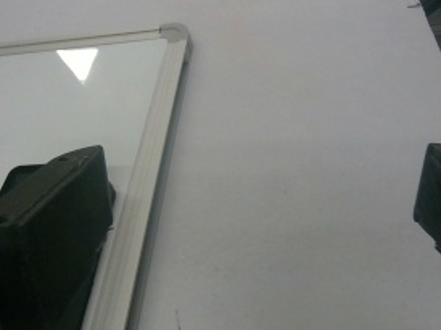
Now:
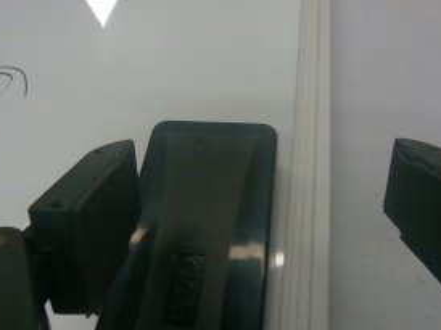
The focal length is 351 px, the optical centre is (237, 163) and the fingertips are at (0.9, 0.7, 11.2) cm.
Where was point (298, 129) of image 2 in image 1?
[138, 162]
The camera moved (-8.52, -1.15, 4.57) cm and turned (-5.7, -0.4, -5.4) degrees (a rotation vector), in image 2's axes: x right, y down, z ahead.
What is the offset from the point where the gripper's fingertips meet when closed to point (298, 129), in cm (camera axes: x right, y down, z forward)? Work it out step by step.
Same point in image 1: (138, 162)
Lens distortion: small
Without the rotation = (138, 162) rotated by (5.7, 0.4, 5.4) degrees = (142, 118)
Shift in x = 142 - 298 = -156 px
Pixels from centre = 142 - 237 = -95 px
Depth = (focal length * move right - pixels from centre * move ahead) / shift = (351 * (-8.52) - (-95) * 4.57) / (-156) = (-2990.52 - (-434.15)) / (-156) = -2556.37 / (-156) = 16.4 cm
Right of the camera = (x - centre x) * depth / focal length = (298 - 237) * 16.4 / 351 = 2.9 cm
Down from the camera = (y - centre y) * depth / focal length = (129 - 163) * 16.4 / 351 = -1.6 cm
From the fingertips = (right, down, depth) - fingertips = (2.9, -1.6, 16.4) - (0.9, 0.7, 11.2) = (2.0, -2.3, 5.2) cm
Would the fingertips close on that exact spot? no
